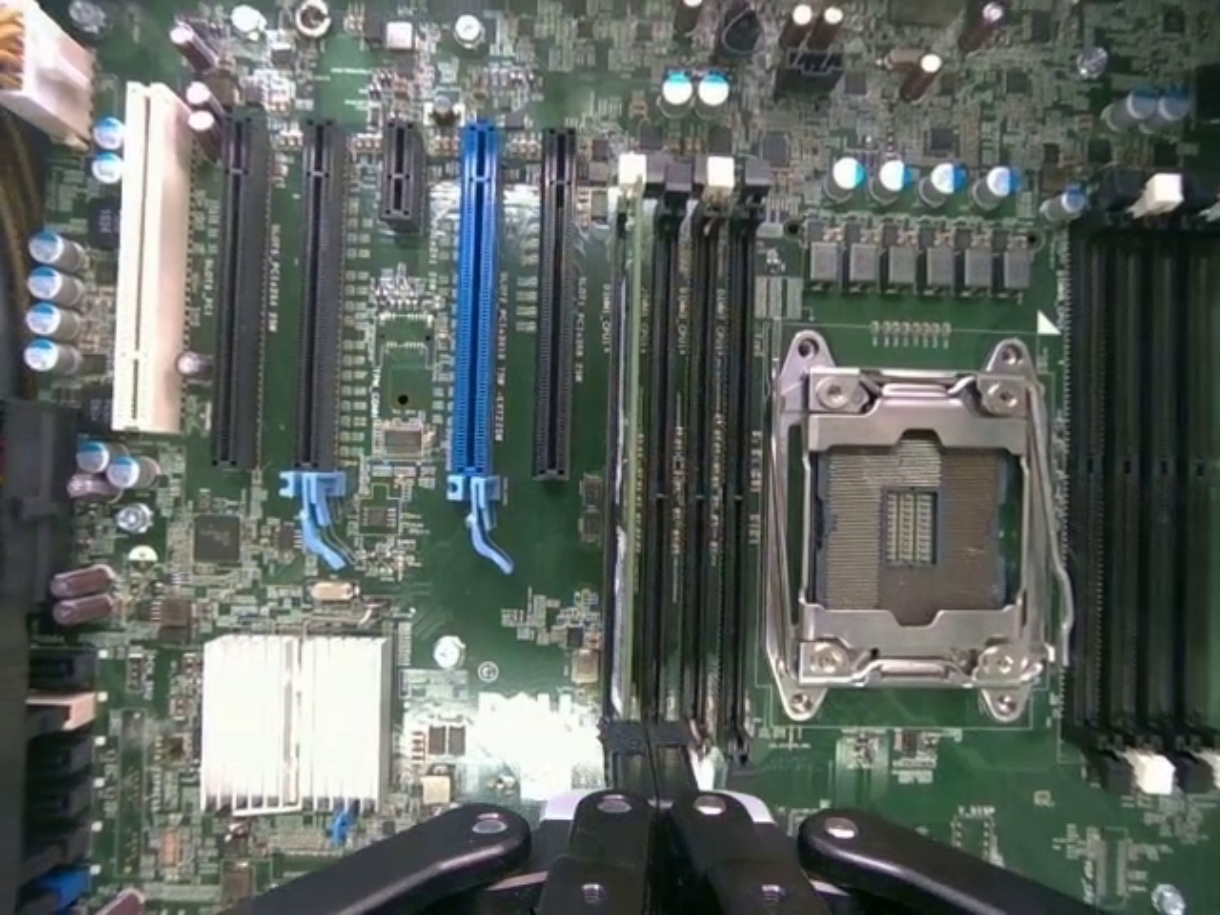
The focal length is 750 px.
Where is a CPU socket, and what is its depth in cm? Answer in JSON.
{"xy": [912, 542], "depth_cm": 19.9}
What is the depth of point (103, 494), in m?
0.189
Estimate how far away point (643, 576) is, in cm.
19.7
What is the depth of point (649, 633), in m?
0.196
